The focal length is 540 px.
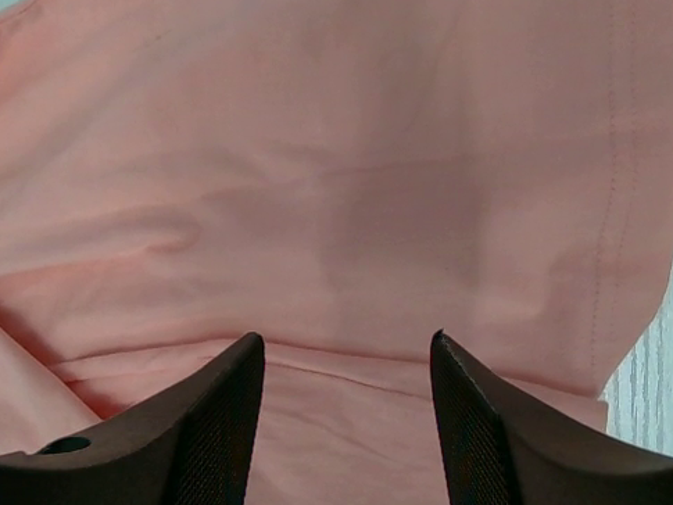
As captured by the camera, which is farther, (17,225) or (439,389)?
(17,225)

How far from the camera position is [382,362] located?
0.206 meters

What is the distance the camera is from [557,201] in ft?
0.618

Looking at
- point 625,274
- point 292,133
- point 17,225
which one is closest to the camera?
point 625,274

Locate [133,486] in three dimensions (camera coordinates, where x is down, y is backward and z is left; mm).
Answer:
(26, -60, 23)

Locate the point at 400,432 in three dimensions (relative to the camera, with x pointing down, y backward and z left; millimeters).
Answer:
(69, -206, -25)

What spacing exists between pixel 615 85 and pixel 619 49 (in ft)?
0.038

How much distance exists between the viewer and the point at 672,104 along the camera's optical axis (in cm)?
17.6

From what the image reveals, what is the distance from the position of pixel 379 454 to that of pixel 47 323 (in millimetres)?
158

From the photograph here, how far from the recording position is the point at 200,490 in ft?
0.280

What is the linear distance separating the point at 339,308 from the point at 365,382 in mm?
30

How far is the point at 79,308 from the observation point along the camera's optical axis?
0.794 feet

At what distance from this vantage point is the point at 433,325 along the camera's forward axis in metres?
0.203

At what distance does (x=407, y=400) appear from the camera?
0.671ft

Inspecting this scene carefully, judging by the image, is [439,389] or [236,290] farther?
[236,290]

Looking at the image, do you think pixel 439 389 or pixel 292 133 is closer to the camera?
pixel 439 389

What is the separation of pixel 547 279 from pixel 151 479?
0.526ft

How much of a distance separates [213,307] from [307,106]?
88 millimetres

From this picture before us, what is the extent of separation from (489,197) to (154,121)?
0.137 metres

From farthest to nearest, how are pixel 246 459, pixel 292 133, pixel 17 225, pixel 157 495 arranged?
pixel 17 225 → pixel 292 133 → pixel 246 459 → pixel 157 495

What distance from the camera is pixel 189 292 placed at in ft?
0.736

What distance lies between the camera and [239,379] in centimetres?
11.3

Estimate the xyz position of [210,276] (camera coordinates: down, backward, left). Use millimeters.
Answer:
(10, -221, 51)
